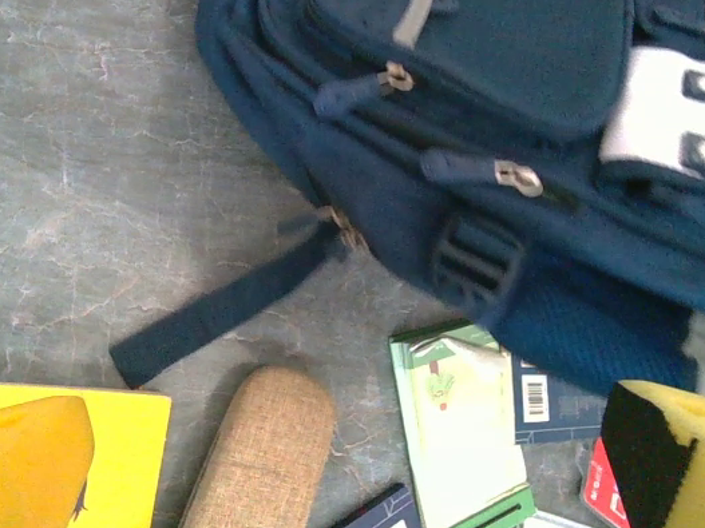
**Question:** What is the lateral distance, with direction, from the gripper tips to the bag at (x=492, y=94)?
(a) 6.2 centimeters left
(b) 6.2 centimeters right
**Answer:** (b)

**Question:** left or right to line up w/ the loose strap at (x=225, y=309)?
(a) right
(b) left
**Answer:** (b)

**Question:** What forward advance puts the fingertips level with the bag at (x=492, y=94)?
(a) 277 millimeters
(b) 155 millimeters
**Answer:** (b)

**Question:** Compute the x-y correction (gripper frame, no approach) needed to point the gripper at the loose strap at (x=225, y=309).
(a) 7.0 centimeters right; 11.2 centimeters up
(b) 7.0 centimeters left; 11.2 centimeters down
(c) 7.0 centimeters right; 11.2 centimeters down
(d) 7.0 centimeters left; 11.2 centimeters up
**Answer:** (b)

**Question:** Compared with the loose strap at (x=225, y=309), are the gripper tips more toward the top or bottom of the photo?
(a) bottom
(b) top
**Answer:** (a)

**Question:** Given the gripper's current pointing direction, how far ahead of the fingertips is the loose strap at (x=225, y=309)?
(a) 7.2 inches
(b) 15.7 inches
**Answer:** (a)

